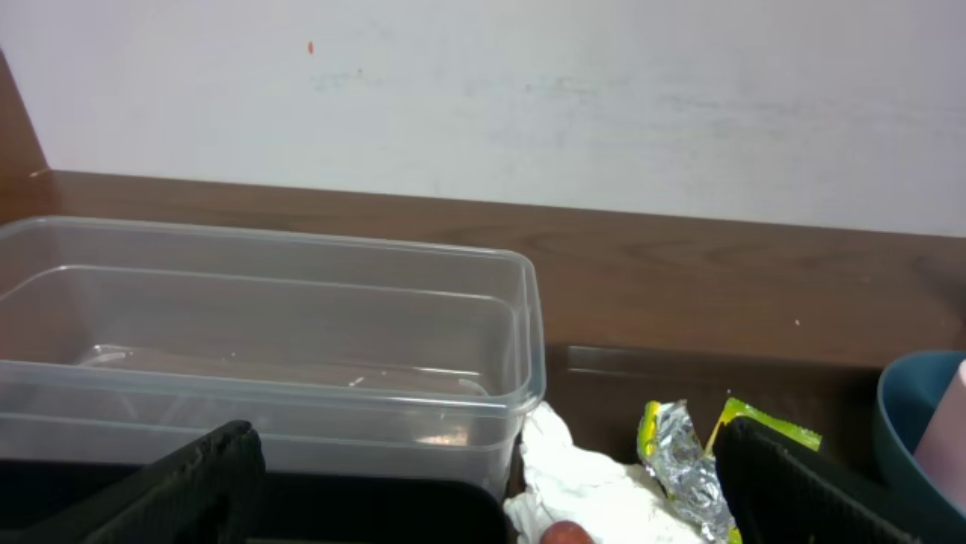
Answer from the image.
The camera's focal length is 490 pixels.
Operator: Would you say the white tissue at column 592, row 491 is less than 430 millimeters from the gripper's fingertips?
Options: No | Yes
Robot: Yes
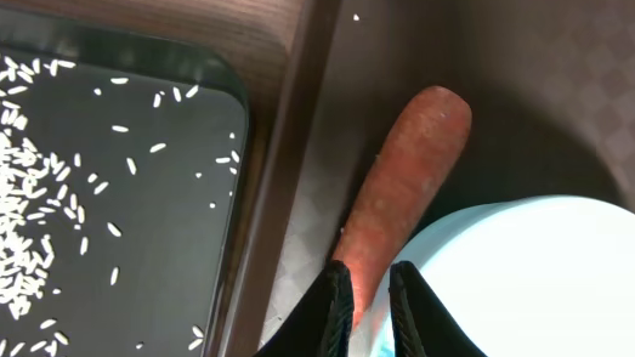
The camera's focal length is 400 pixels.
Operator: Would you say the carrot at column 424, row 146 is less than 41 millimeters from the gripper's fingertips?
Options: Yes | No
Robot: No
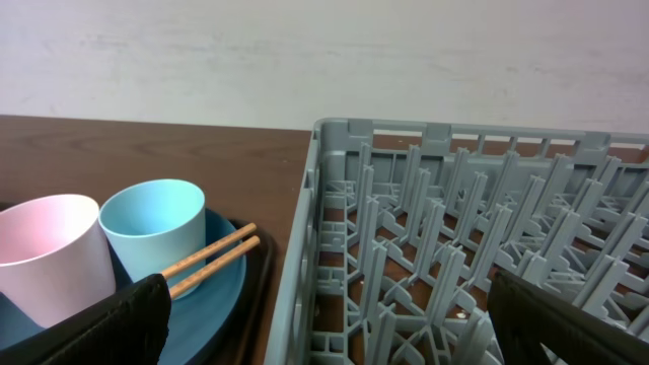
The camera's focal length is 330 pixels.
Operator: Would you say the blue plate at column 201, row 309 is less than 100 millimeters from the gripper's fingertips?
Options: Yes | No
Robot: No
